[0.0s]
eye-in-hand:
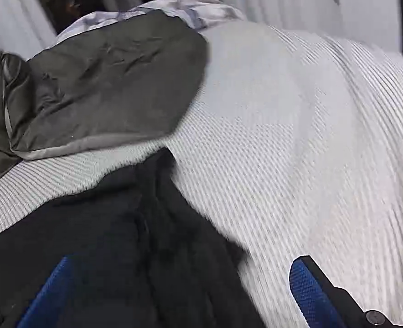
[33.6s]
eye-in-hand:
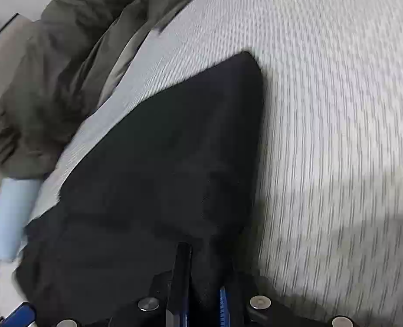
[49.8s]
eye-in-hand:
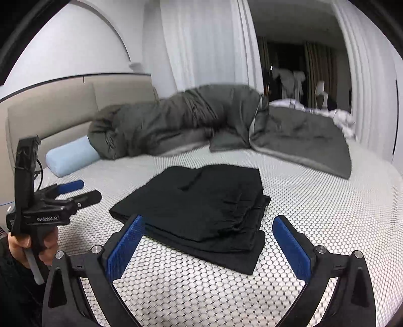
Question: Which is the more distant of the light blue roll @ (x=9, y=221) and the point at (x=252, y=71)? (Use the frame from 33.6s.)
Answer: The light blue roll @ (x=9, y=221)

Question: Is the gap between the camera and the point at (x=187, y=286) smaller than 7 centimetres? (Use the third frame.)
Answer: No

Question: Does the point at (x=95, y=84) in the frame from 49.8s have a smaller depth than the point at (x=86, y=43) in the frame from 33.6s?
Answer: No

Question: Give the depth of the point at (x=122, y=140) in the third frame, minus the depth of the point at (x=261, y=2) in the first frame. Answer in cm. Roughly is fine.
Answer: -78 centimetres

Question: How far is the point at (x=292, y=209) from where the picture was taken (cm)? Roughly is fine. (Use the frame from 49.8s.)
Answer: 29 centimetres

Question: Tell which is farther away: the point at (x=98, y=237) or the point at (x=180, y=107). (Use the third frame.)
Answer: The point at (x=180, y=107)

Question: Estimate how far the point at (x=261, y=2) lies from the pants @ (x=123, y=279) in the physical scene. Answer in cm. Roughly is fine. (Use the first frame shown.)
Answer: 174 centimetres

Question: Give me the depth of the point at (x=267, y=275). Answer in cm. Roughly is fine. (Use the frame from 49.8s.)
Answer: 17 centimetres

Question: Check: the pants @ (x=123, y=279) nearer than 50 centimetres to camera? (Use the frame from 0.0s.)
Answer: Yes

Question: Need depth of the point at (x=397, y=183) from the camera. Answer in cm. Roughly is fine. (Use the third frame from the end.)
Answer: 23 centimetres

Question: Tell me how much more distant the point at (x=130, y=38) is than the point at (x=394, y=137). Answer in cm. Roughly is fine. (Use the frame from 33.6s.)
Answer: 46 centimetres

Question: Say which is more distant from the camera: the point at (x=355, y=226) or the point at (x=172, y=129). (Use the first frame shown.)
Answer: The point at (x=172, y=129)

